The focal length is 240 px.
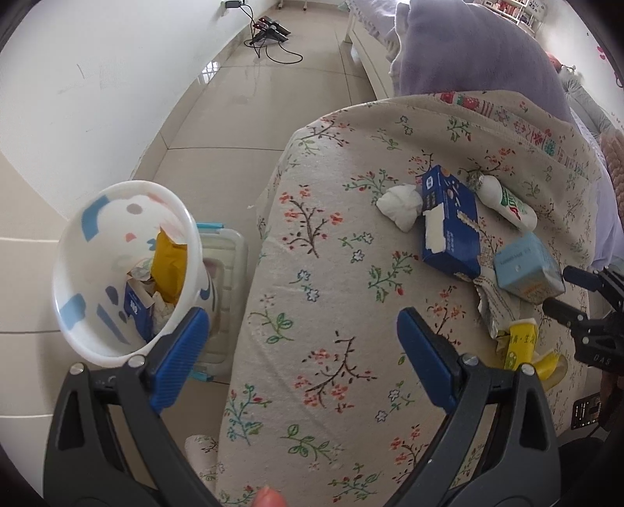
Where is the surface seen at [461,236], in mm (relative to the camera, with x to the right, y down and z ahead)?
(128, -8, 163)

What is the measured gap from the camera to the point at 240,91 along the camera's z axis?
2.486ft

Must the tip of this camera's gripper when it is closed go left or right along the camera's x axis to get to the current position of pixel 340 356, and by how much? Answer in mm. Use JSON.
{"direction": "right", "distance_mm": 27}

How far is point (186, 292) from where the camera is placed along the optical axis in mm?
172

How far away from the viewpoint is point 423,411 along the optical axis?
0.446ft

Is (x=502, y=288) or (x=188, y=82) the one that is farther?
(x=188, y=82)

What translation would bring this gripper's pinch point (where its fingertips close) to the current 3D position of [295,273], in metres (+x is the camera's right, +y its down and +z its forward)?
(-0.005, -0.015, 0.039)

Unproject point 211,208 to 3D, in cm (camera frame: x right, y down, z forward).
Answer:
(-21.8, -9.0, 54.7)

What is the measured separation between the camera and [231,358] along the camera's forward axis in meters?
0.311

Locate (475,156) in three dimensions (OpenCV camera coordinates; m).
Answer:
(0.191, -0.099, 0.200)

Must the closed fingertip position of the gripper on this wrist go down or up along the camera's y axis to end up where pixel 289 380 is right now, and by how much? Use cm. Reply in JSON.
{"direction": "down", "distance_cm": 5.4}

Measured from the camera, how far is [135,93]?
39.3 cm

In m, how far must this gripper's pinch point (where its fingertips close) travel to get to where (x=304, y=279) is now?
0.040

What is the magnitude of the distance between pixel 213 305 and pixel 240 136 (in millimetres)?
545

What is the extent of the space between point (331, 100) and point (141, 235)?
79.9 centimetres

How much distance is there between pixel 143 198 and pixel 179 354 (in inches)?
8.38

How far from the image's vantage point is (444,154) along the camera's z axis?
0.743 ft

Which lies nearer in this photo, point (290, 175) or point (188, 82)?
point (290, 175)

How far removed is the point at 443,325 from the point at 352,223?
11.5 cm

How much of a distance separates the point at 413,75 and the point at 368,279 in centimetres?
23.4

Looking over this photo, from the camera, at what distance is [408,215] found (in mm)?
185

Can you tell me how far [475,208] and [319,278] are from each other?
169 mm

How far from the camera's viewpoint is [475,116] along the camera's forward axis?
6.98 inches

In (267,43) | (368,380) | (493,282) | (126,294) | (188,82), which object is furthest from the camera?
(267,43)

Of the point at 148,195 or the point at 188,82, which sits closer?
the point at 148,195

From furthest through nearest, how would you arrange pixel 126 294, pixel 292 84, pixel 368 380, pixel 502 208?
pixel 292 84 > pixel 126 294 > pixel 502 208 > pixel 368 380

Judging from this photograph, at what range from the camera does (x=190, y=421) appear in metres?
0.353
